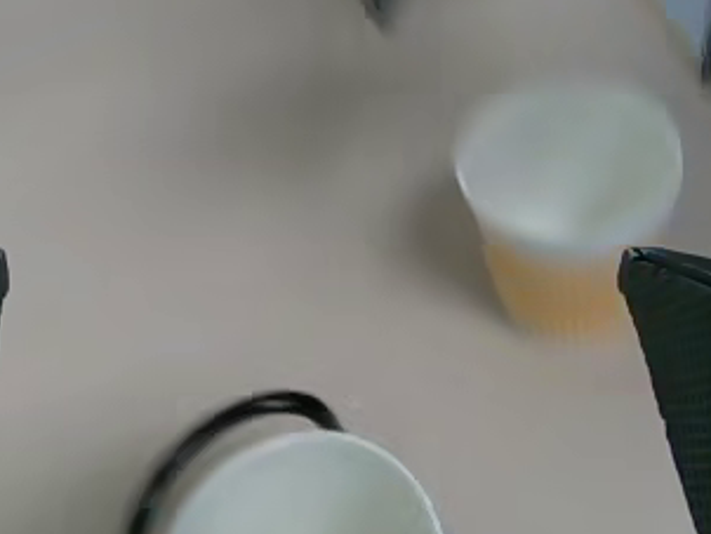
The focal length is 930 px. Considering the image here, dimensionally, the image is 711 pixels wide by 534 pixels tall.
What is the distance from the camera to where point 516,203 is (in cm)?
33.3

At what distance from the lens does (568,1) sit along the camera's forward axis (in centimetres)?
46.7

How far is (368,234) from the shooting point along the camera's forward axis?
413mm

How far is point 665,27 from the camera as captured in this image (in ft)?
1.468

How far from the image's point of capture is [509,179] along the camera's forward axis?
13.24 inches

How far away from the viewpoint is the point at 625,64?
0.440m
